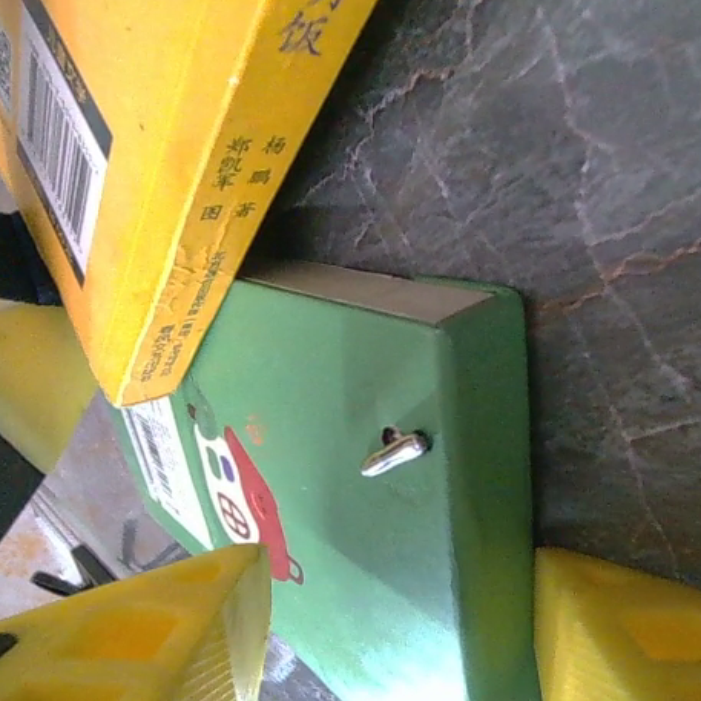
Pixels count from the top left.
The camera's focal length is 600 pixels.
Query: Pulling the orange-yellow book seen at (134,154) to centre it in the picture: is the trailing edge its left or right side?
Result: left
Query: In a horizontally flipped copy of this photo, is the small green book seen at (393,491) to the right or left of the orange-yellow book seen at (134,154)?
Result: left
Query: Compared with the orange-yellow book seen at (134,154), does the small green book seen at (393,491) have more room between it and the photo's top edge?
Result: yes
